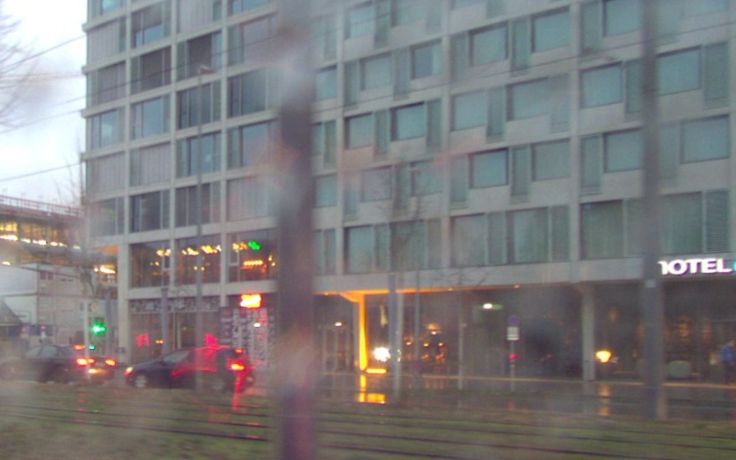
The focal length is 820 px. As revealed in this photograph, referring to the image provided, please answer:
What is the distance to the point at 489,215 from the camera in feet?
131

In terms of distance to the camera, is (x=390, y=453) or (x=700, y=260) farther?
(x=700, y=260)

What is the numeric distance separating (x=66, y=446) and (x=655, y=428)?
354 inches

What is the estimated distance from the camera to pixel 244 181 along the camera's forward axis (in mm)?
49464

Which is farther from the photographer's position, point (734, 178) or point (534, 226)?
point (734, 178)

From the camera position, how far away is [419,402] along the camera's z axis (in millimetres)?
17939

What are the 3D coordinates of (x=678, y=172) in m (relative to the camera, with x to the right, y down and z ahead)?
(11.92, -2.08, 36.38)

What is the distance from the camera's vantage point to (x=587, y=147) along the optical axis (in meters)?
38.1

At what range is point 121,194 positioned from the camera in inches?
2138

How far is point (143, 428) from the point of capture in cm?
1195

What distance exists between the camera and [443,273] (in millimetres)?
40311

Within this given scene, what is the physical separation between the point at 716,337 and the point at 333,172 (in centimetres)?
1875

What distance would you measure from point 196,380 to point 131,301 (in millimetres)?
33947

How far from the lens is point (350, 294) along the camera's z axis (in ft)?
142

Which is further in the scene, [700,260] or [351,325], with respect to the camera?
[351,325]

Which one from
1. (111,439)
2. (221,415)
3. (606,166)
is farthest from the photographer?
(606,166)

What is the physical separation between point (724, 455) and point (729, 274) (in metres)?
26.5

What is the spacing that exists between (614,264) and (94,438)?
29553 mm

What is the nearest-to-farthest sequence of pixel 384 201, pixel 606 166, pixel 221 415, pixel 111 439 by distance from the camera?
pixel 111 439 → pixel 221 415 → pixel 606 166 → pixel 384 201

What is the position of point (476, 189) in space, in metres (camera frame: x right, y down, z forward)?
(4.81, -1.75, 40.39)

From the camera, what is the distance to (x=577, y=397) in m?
31.2

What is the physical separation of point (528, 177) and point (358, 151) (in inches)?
348

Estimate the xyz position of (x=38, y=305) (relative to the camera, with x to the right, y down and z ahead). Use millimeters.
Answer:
(-29431, 6343, 69695)
